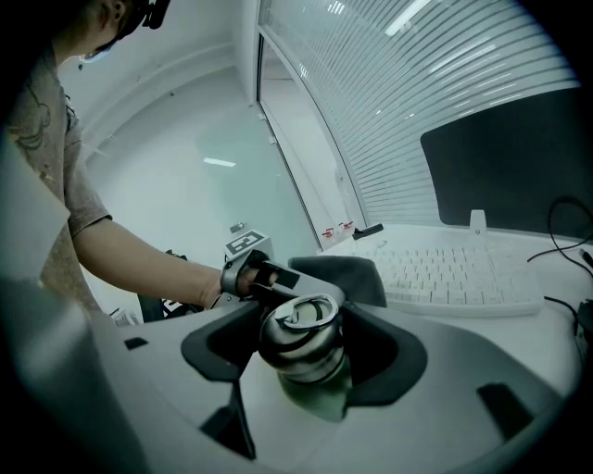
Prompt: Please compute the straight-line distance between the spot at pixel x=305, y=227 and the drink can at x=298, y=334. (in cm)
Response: ~158.0 centimetres

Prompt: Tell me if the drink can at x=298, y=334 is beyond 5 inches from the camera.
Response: No.

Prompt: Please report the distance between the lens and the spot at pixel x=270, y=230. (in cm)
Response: It's roughly 160.9 centimetres from the lens.

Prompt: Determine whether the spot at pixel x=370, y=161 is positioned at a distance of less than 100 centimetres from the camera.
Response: Yes.

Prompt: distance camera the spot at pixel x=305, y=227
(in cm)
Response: About 164.8 centimetres.

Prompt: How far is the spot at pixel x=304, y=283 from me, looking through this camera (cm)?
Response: That's 13.7 centimetres.

